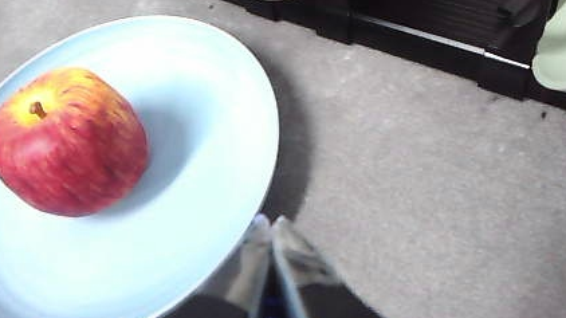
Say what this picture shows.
A red and yellow apple sits on a pale blue plate, with gripper fingers at the bottom and part of a black crate-like object at the top.

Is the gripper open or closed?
Closed, or very nearly

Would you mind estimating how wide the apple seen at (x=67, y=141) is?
The apple seen at (x=67, y=141): about 6.9 centimeters.

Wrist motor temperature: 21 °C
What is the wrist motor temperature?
21 °C

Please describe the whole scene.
A pale blue plate holding a red and yellow apple rests on a grey surface at the left. A black crate-like object runs along the top right, with part of a pale green item at the right edge. The tips of a gripper reach in from the bottom, close to the plate's rim.

